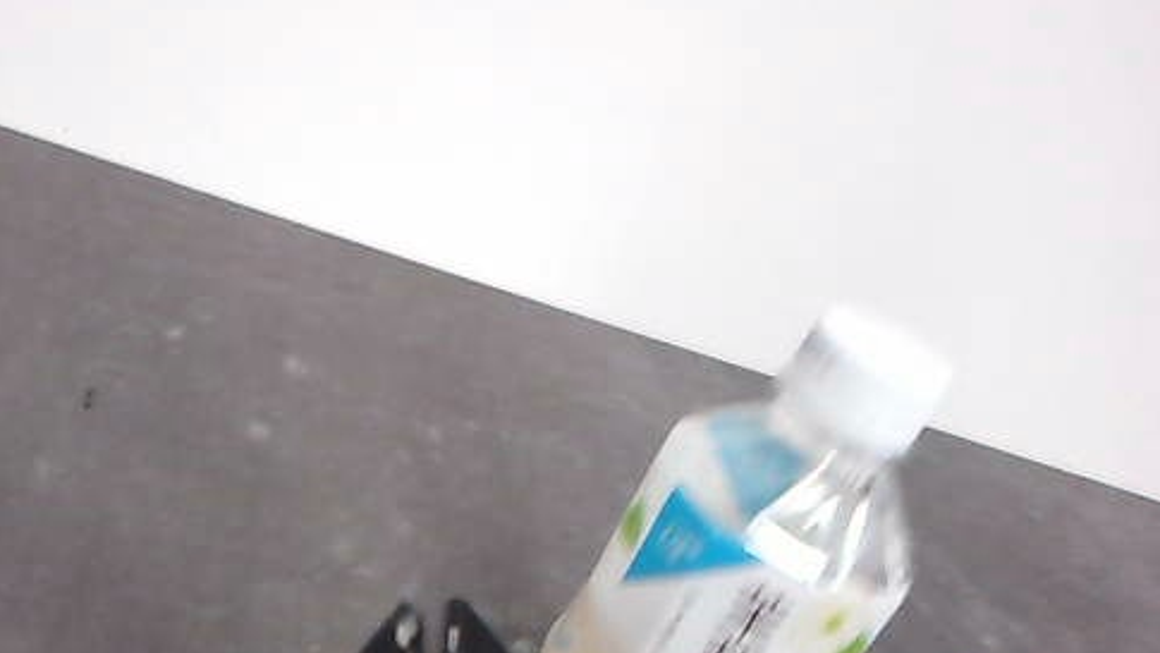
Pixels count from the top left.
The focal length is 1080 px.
1. Pulling a blind down over this picture from the top, which disappears first: the bottle at (754, 570) or the white ribbed cap at (859, 374)?
A) the bottle
B) the white ribbed cap
B
2. In standard image coordinates, is the x value of the white ribbed cap at (859, 374) less than half the image width?
A) yes
B) no
B
